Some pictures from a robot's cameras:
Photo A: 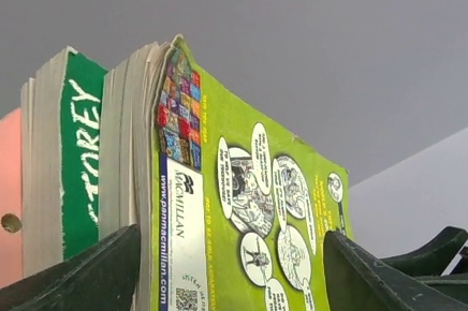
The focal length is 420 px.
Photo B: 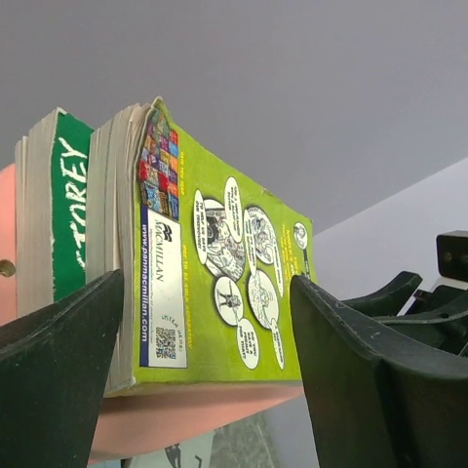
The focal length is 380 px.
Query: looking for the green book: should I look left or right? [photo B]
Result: left
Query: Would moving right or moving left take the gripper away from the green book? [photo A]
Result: right
